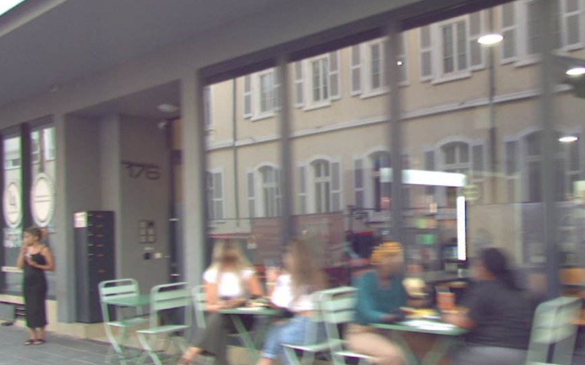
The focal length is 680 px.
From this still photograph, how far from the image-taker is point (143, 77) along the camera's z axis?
28.1ft

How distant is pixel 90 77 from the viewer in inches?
377

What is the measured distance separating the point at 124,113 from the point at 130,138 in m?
0.40

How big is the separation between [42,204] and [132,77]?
320 cm

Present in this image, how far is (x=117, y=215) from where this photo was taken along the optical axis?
33.1 feet

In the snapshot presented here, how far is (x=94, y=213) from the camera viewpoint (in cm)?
999

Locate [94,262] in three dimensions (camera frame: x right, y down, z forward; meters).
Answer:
(-2.71, 1.10, 9.92)

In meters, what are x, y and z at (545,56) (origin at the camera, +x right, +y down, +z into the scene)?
(1.72, -0.84, 4.47)

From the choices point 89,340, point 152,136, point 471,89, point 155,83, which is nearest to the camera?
point 155,83

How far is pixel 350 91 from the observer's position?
33.1 ft

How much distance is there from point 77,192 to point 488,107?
20.9 ft

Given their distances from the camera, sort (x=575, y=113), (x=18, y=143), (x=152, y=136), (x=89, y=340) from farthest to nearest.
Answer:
(x=575, y=113), (x=18, y=143), (x=152, y=136), (x=89, y=340)

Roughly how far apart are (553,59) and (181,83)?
183 inches

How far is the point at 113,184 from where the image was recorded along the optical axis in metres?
10.2

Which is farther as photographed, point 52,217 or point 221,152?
point 52,217

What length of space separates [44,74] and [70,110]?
0.57m

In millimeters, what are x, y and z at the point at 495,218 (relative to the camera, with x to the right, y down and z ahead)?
(3711, 631, 11970)

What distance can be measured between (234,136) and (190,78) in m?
0.77

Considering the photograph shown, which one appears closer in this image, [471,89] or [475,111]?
[475,111]

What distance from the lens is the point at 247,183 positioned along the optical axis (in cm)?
801

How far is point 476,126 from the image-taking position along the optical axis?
36.0ft

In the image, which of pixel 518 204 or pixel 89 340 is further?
pixel 518 204

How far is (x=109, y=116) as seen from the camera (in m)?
10.3
